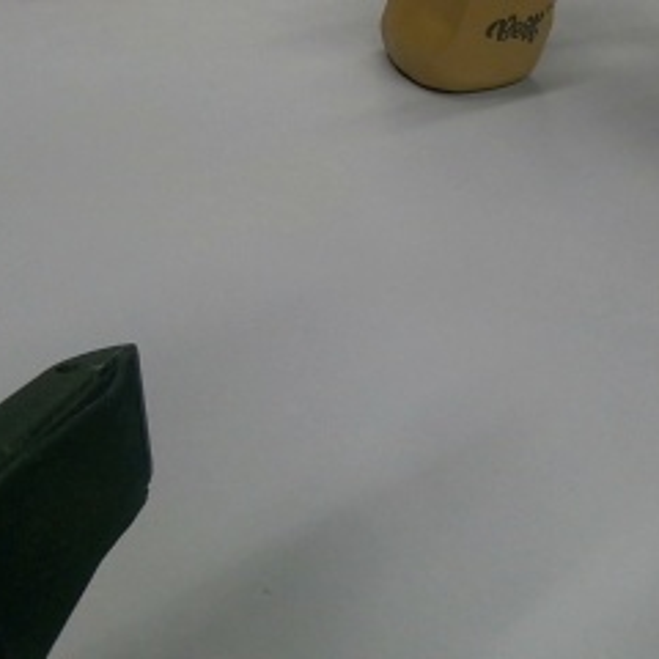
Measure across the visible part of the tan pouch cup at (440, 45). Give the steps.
Physical size ≈ 7.7 cm
Opposite edges: (385, 45), (542, 45)
Size in pixels = 542 − 385 = 157 px
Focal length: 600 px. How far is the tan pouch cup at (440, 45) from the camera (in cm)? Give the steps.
Depth = focal length × physical size / size in pixels = 600 × 7.7 / 157 = 29.4 cm
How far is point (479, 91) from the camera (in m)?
0.30
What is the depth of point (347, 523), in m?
0.14
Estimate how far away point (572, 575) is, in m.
0.14
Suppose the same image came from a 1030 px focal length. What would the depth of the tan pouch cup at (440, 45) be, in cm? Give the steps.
Depth = focal length × physical size / size in pixels = 1030 × 7.7 / 157 = 50.5 cm
